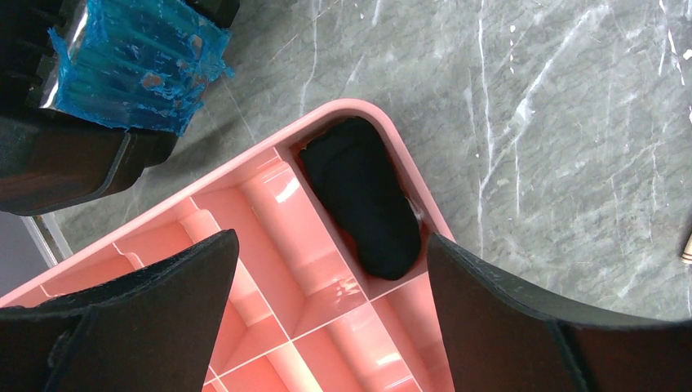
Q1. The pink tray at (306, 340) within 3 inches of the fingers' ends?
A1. No

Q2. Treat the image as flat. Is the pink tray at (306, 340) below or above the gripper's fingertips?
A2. Below

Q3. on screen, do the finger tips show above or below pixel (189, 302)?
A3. Above

